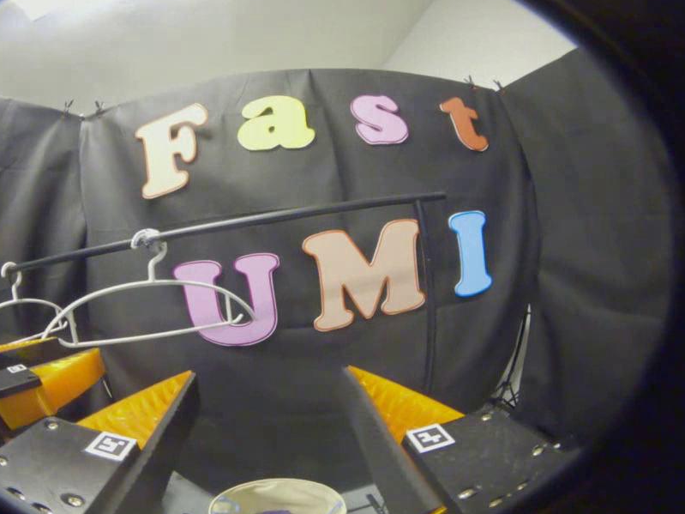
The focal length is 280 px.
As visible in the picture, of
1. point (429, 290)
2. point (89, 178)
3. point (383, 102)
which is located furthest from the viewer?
point (383, 102)

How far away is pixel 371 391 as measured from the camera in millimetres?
126

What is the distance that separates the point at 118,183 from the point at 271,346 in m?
0.757

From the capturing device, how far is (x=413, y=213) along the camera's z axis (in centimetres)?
81.3

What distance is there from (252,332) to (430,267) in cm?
52.1

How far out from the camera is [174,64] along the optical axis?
2.248ft

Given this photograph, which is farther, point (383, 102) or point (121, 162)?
point (383, 102)

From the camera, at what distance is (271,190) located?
2.436 feet

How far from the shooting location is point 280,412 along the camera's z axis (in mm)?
731

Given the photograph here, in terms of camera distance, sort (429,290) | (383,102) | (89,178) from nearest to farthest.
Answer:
(429,290), (89,178), (383,102)

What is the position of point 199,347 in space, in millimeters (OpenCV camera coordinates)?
(-400, 306, 677)

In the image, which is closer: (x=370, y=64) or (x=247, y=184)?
(x=247, y=184)

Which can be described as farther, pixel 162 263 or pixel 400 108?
pixel 400 108

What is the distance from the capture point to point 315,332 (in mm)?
753

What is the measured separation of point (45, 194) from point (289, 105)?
83.3 cm

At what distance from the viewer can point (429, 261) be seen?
47.3 centimetres

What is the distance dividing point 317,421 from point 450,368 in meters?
0.488

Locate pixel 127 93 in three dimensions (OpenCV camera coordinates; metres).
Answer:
(-0.764, -0.759, 0.635)

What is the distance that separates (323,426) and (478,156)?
1.218 meters

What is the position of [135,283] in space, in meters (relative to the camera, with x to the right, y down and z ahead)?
(-0.305, 0.046, 0.324)

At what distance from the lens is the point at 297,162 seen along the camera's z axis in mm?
768

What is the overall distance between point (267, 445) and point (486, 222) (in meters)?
1.152

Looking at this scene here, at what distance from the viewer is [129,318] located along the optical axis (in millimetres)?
612
